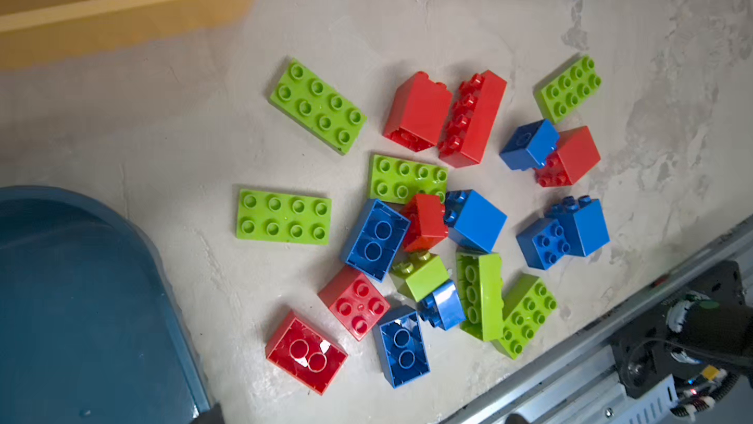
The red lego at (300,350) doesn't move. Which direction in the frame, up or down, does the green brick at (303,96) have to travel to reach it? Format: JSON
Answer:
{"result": "down"}
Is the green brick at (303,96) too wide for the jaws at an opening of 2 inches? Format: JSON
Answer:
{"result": false}
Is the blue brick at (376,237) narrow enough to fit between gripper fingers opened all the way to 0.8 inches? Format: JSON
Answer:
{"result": false}
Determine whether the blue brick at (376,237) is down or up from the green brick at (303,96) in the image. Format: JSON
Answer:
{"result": "down"}
